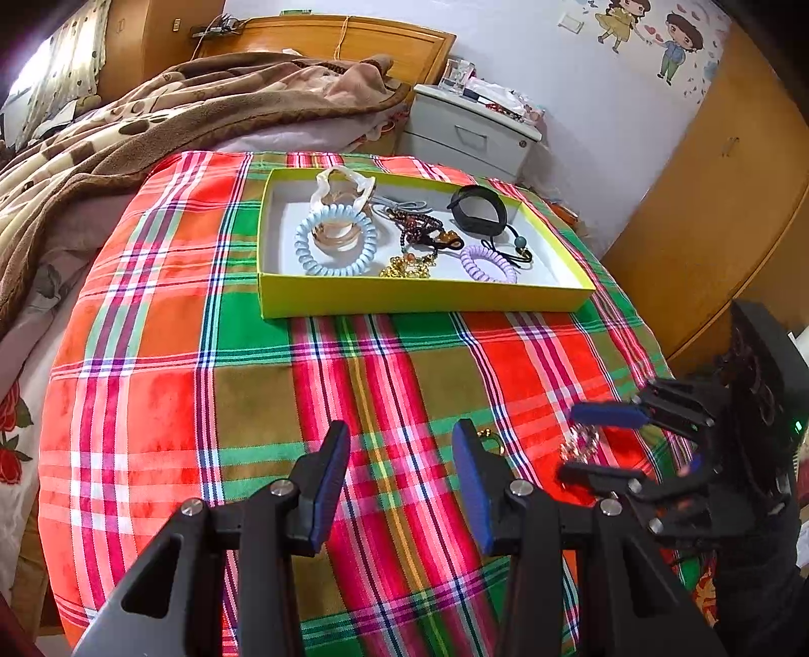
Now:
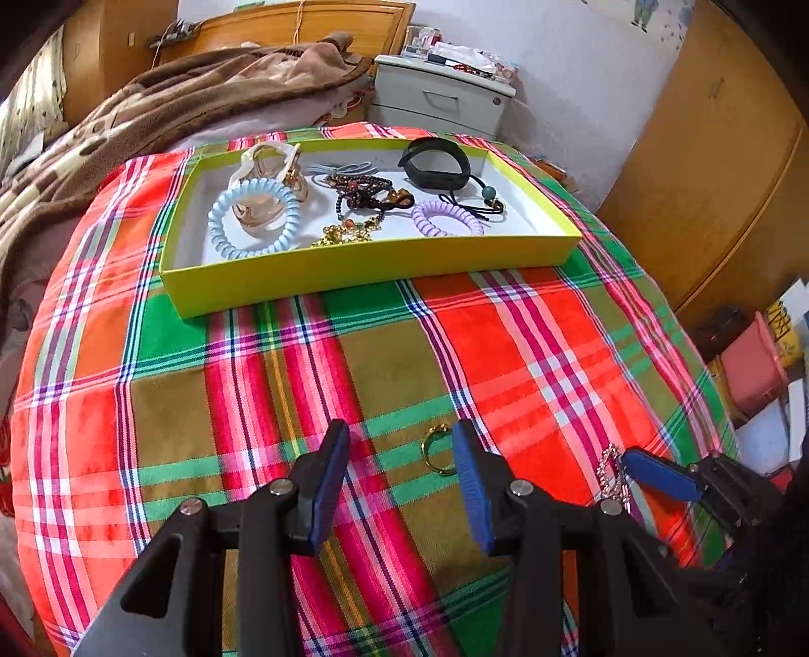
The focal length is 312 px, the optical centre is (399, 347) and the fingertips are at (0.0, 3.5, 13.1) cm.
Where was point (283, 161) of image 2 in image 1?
[354, 189]
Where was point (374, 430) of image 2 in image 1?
[436, 429]
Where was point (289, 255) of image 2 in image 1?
[369, 280]
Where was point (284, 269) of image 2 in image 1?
[362, 290]
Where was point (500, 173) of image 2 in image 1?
[530, 224]
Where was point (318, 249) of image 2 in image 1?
[392, 279]
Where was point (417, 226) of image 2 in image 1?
[465, 267]
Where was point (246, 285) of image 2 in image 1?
[328, 298]
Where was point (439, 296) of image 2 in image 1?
[482, 330]
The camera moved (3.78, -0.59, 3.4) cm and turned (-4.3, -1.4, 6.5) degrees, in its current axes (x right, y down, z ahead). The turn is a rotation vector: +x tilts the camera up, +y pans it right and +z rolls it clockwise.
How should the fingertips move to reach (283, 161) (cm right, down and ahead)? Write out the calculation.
Match in image 1: (354, 189)
Lens distortion: too large to triangulate
Estimated depth ≈ 19.3 cm
Right of the camera ≈ -8.8 cm
Down from the camera ≈ -14.1 cm
From the fingertips = (right, down, depth) - fingertips = (-8.8, -14.1, 19.3) - (0.0, 3.5, 13.1) = (-8.8, -17.6, 6.2) cm
Would closing now pinch that exact spot? no
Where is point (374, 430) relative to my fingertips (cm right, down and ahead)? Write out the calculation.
Match in image 1: (436, 429)
Lens distortion: small
Without the rotation = (436, 429) rotated by (4.3, 1.4, -6.5) degrees = (451, 400)
Shift in x = 451 - 374 = 77 px
Pixels from centre = 451 - 399 = 52 px
Depth = (focal length * move right - pixels from centre * move ahead) / shift = (312 * 3.78 - 52 * 3.4) / 77 = (1179.36 - 176.8) / 77 = 1002.56 / 77 = 13.0 cm
Right of the camera = (x - centre x) * depth / focal length = (374 - 399) * 13.0 / 312 = -1.0 cm
Down from the camera = (y - centre y) * depth / focal length = (430 - 347) * 13.0 / 312 = 3.5 cm
From the fingertips = (right, down, depth) - fingertips = (-1.0, 3.5, 13.0) - (0.0, 3.5, 13.1) = (-1.0, 0.0, -0.1) cm
Would closing now pinch that exact spot? yes
